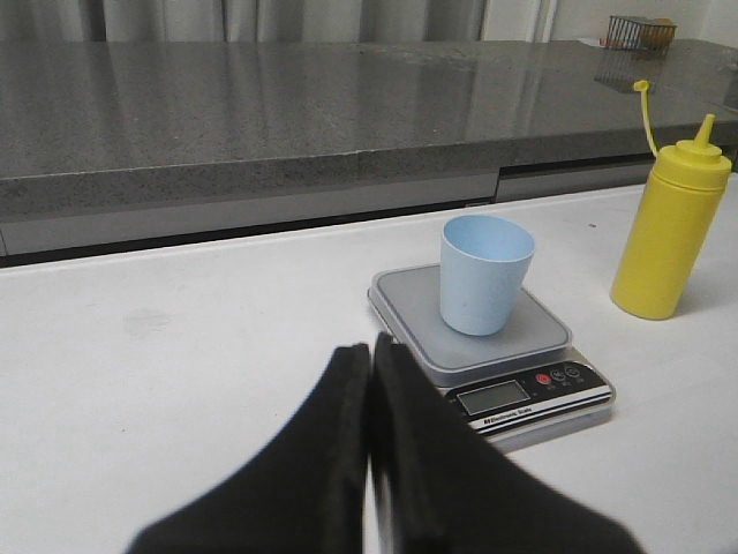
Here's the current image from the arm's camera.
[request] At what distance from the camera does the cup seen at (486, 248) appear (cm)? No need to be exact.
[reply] Roughly 49 cm.
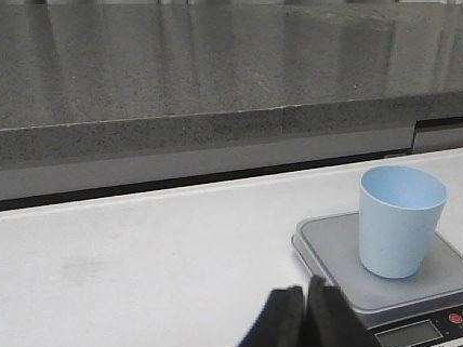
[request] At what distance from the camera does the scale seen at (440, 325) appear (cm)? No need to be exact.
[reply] Roughly 45 cm.
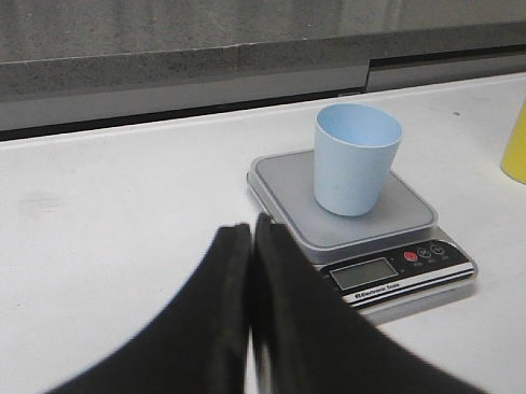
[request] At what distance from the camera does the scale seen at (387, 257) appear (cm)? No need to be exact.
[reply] Roughly 46 cm.
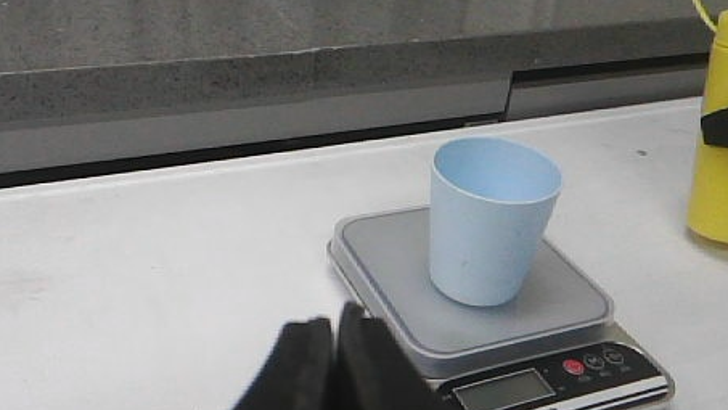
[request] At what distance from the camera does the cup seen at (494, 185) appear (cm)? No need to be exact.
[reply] Roughly 49 cm.
